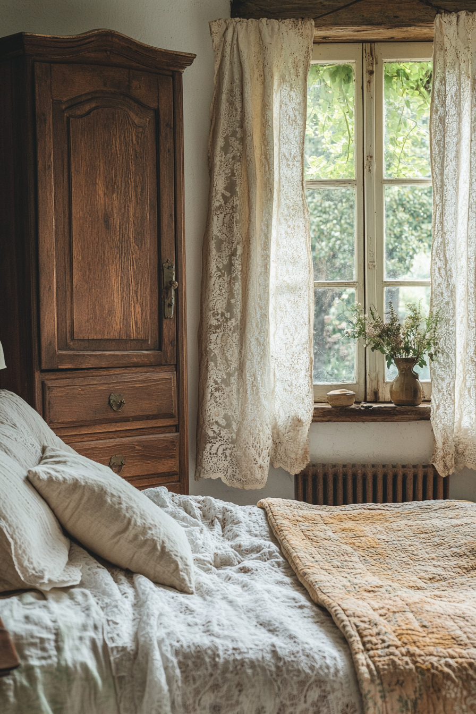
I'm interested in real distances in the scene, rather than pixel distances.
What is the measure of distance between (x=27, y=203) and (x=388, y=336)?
1.64 meters

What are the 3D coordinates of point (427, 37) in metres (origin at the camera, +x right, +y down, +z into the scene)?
(0.92, -1.55, 2.84)

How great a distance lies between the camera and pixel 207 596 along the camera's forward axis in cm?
113

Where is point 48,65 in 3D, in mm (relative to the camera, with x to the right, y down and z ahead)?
(-691, -1062, 2127)

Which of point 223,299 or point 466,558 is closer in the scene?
point 466,558

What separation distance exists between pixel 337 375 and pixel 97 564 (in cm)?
200

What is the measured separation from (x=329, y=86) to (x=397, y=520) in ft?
7.16

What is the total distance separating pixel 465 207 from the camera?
8.91 ft

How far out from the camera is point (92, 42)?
214 cm

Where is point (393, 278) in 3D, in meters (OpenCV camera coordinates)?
(0.78, -0.39, 2.94)

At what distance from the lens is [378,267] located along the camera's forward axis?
115 inches

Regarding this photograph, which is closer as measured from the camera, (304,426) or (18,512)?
(18,512)

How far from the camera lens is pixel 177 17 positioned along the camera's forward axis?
274cm

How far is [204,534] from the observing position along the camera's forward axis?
1468 millimetres

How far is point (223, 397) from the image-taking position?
2.68m

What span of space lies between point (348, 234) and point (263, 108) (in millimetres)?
727

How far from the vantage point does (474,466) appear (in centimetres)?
272

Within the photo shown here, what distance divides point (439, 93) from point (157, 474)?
6.91ft

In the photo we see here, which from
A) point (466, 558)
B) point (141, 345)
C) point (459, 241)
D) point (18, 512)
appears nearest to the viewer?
point (18, 512)

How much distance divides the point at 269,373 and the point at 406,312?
31.9 inches

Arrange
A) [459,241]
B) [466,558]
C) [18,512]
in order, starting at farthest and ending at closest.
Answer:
1. [459,241]
2. [466,558]
3. [18,512]

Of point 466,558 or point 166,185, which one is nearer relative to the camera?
point 466,558

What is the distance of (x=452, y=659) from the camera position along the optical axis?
0.93 metres
